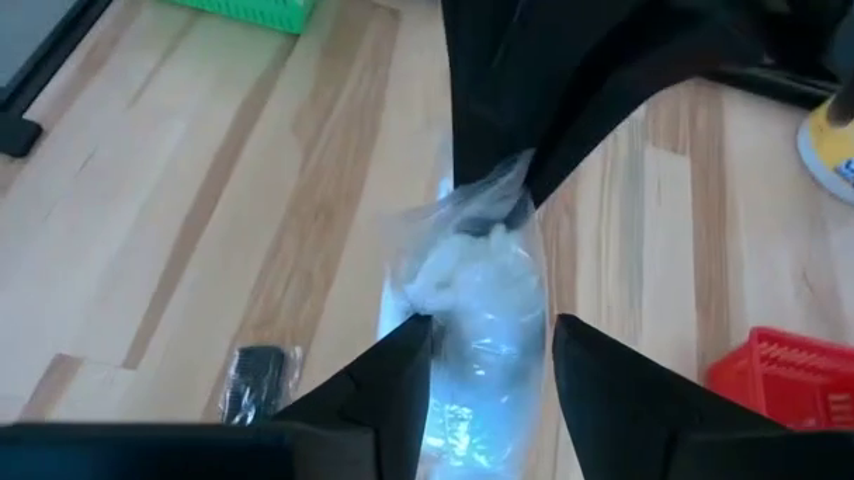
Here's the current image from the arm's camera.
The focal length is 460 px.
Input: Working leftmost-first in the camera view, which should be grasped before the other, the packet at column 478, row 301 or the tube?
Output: the tube
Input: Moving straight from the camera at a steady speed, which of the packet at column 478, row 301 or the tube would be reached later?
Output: the tube
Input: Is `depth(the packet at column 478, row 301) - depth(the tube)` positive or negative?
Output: negative
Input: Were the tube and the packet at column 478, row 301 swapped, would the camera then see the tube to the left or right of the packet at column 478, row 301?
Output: right
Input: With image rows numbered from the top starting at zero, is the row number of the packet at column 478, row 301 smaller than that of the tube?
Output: yes
